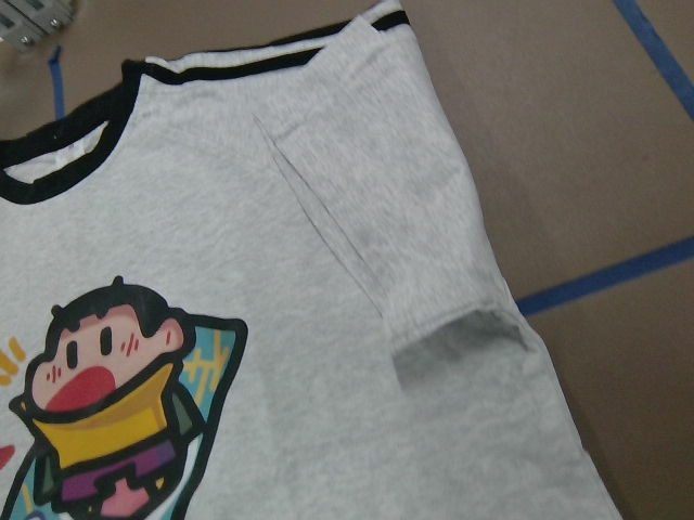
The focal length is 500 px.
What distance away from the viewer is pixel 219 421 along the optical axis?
29.1 cm

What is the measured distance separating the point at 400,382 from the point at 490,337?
2.07 inches

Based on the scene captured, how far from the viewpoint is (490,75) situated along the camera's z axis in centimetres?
30.2

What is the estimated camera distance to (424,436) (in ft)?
0.833

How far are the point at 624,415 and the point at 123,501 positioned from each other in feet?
0.913

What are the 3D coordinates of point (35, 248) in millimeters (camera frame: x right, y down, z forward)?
(-236, -7, 377)

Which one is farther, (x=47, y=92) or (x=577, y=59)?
(x=47, y=92)

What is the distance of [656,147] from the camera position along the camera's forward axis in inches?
10.21

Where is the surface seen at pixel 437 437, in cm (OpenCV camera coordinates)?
(4.5, 9.0, 25.2)

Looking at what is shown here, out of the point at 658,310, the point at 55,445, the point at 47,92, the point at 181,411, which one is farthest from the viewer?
the point at 47,92

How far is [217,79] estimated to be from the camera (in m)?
0.365

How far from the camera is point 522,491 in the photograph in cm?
23.5

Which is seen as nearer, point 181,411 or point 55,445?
point 181,411

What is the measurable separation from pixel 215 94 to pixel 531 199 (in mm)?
233

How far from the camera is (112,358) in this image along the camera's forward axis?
0.328 meters

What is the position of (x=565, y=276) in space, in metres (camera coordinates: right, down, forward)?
(0.110, 0.009, 0.255)

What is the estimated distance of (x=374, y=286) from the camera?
286 mm

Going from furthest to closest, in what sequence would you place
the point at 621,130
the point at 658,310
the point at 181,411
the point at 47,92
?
the point at 47,92
the point at 181,411
the point at 621,130
the point at 658,310

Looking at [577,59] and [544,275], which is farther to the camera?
[577,59]

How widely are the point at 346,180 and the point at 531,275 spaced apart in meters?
0.122

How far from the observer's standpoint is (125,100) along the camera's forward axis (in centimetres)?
39.0

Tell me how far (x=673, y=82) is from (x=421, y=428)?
8.92 inches

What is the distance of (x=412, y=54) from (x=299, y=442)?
23.6 centimetres
